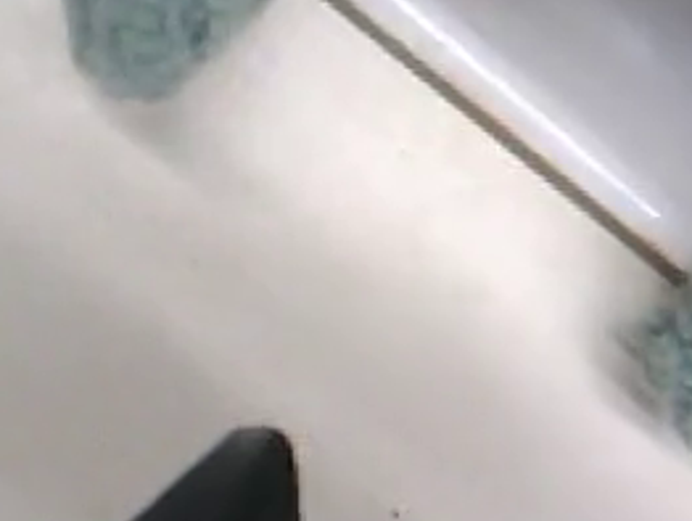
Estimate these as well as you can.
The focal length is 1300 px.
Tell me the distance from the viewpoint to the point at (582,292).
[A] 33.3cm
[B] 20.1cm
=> [B] 20.1cm
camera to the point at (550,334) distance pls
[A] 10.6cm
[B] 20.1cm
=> [B] 20.1cm
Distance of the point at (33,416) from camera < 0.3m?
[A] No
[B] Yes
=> [B] Yes
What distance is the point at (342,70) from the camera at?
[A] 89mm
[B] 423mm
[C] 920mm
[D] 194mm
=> [D] 194mm
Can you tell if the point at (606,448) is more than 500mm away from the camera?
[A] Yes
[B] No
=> [B] No
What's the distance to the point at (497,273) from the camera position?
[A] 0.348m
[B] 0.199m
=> [B] 0.199m
